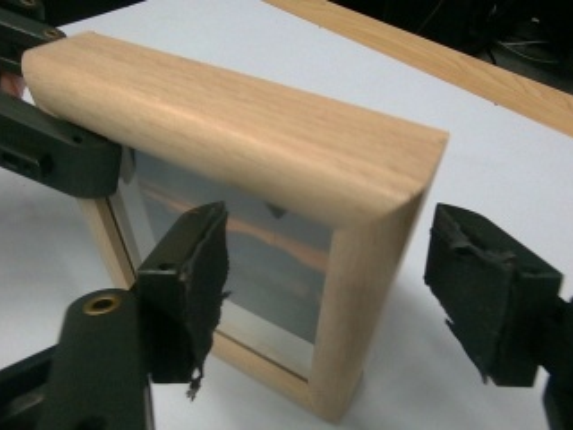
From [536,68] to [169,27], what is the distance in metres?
1.674

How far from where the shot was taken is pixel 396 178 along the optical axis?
0.072m

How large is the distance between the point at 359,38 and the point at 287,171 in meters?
0.404

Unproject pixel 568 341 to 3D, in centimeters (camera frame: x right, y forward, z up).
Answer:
(4.6, 6.3, -2.1)

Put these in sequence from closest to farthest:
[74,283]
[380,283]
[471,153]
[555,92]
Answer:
[380,283]
[74,283]
[471,153]
[555,92]

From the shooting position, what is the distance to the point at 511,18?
1612 millimetres

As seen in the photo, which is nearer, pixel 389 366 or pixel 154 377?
pixel 154 377

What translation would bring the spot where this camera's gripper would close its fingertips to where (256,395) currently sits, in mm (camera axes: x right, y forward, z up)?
(-22, 52, -70)

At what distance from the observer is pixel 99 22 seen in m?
0.425

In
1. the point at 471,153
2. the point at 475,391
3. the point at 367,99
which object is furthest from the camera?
the point at 367,99

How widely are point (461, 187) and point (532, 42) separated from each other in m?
1.878

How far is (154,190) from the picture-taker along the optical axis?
13.2 cm

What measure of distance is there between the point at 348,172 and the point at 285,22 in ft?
1.287

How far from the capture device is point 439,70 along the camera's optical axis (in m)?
0.379

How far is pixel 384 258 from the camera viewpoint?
0.080 meters

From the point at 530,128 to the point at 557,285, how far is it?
10.39 inches

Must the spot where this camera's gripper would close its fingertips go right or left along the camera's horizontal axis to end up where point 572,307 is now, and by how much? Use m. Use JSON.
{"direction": "right", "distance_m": 0.038}

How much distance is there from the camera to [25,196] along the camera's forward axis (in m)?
0.246

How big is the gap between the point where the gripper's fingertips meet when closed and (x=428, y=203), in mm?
145

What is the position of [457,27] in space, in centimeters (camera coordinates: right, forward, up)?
(69.4, 156.5, 76.1)

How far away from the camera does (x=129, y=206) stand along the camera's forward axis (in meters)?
0.145

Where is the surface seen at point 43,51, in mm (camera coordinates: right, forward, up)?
(-76, 121, 51)

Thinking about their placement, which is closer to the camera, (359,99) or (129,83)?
(129,83)

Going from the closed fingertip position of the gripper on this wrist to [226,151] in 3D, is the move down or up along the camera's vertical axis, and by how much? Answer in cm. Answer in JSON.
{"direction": "up", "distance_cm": 2.2}

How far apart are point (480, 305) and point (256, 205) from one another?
0.052 m

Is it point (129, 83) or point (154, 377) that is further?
point (129, 83)

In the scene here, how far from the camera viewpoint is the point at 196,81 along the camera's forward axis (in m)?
0.114
